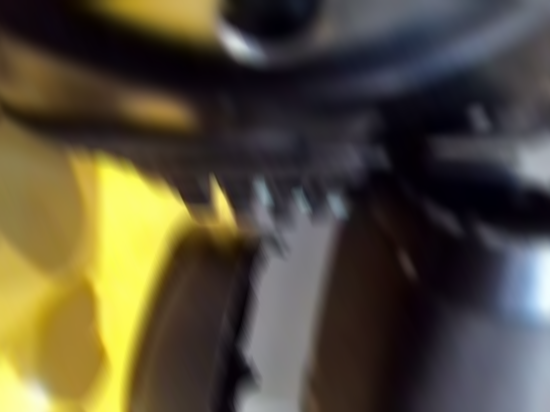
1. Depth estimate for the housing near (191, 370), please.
15.2 cm
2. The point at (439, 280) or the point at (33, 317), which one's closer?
The point at (439, 280)
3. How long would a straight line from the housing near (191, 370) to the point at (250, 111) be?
14.3 cm
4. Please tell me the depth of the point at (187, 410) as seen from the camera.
15.3 cm
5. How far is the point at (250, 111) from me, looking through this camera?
5.1 cm
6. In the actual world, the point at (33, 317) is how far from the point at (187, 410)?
10.0 cm
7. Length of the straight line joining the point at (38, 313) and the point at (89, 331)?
3.2 cm
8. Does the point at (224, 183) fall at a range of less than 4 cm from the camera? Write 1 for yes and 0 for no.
0
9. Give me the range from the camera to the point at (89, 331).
11.5 cm
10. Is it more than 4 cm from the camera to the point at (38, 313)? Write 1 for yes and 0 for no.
1
